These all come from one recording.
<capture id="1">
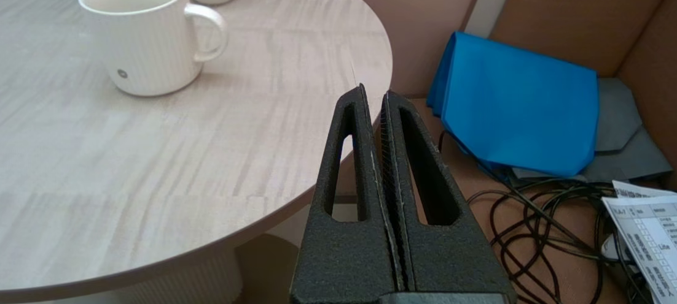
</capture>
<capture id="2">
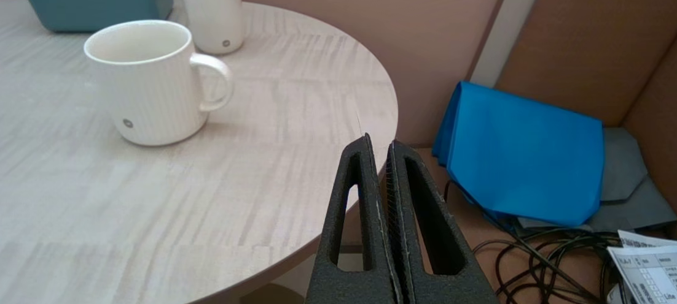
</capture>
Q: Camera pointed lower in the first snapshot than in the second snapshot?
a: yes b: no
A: a
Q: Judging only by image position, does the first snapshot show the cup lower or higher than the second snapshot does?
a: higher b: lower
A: a
